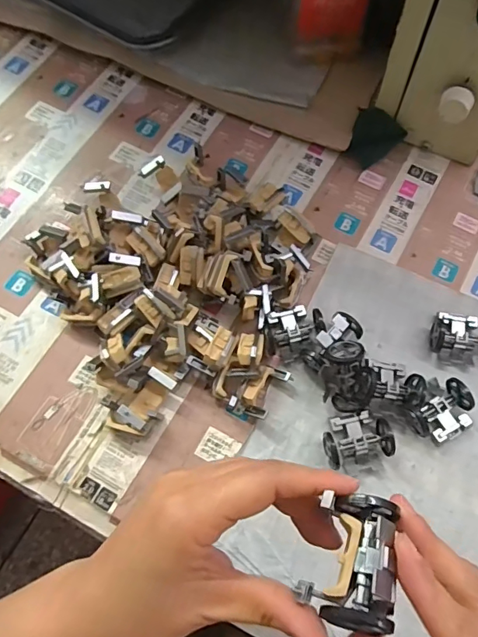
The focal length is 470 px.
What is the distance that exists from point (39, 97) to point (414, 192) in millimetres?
373

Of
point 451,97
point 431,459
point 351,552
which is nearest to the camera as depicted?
point 351,552

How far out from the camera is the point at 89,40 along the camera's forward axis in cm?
49.7

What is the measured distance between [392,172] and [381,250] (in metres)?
0.085

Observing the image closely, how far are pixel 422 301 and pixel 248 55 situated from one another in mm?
289

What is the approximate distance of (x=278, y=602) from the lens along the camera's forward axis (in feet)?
0.564

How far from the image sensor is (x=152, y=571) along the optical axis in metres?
0.180

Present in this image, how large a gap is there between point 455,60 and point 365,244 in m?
0.154

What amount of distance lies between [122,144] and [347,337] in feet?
0.929

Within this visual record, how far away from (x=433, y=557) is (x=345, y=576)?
39 mm

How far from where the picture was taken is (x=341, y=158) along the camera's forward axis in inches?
17.57

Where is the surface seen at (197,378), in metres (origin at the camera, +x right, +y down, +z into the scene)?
(-0.031, 0.048, 0.369)

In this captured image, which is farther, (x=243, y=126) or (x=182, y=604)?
(x=243, y=126)

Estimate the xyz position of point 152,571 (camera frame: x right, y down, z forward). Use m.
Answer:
(-0.033, 0.099, 0.180)

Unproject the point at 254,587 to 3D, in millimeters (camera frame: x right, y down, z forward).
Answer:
(7, 107, 180)

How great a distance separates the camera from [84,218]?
367 mm

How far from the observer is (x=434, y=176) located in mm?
432

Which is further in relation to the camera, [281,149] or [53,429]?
[281,149]

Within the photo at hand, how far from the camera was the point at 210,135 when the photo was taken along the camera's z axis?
18.17 inches

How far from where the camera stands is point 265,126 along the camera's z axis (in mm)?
461

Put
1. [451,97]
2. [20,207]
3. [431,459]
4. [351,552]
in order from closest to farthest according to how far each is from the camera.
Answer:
[351,552] < [431,459] < [451,97] < [20,207]

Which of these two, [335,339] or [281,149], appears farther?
[281,149]

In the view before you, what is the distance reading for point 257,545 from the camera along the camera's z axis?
321 millimetres
